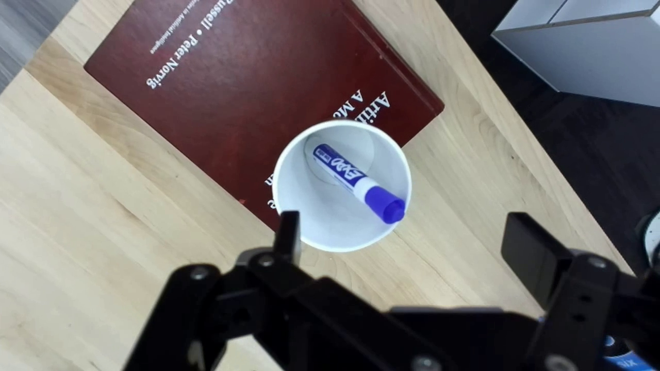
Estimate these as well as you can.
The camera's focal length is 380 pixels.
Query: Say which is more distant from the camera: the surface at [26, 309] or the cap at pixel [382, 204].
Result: surface at [26, 309]
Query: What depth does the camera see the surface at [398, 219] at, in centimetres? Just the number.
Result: 24
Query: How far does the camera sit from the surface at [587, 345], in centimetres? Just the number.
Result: 7
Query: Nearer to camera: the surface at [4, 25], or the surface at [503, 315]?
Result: surface at [503, 315]
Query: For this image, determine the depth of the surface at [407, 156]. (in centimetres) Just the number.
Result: 38
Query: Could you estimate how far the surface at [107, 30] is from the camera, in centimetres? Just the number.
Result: 34
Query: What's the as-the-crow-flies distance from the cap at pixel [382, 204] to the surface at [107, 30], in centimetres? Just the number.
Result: 30
